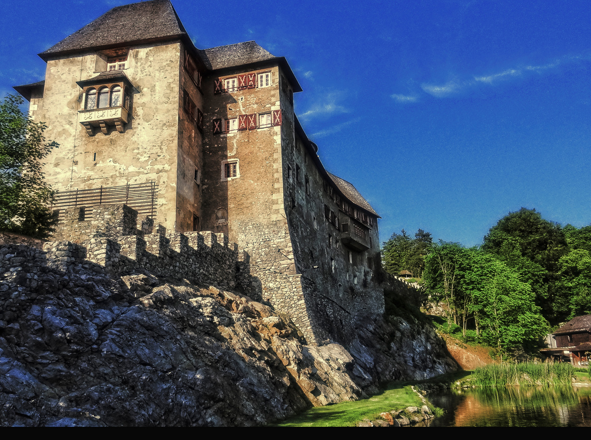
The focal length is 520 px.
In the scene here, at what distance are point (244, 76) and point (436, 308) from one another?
38281mm

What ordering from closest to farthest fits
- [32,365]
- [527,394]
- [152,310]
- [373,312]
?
[32,365] → [152,310] → [527,394] → [373,312]

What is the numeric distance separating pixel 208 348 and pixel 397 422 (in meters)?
6.42

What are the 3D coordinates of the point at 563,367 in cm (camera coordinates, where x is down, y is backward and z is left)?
(894, -3196, -1628)

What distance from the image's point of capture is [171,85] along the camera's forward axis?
29359 mm

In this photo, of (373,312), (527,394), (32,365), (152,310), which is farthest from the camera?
(373,312)

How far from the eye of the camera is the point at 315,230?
37.3 m

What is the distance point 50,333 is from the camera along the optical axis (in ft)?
40.3

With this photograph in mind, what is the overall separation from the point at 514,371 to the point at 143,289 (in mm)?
24594

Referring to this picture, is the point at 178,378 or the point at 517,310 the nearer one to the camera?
the point at 178,378

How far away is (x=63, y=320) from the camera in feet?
41.8

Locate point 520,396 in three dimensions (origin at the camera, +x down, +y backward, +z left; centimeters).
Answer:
(892, -2667, -1138)

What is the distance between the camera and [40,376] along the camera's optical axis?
11124 millimetres

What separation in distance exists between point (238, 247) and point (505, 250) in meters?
47.2

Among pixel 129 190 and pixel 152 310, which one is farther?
pixel 129 190

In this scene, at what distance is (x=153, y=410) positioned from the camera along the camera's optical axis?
11.5m

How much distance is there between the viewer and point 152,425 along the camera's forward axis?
36.5 ft

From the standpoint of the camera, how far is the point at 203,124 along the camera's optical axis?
32.6 m

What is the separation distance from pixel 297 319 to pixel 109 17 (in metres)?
23.6

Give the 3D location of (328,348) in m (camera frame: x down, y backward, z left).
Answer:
(5.89, -24.03, -1.49)

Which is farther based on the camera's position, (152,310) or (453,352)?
(453,352)

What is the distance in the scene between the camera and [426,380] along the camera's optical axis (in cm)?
3886

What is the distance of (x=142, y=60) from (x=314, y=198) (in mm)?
15399
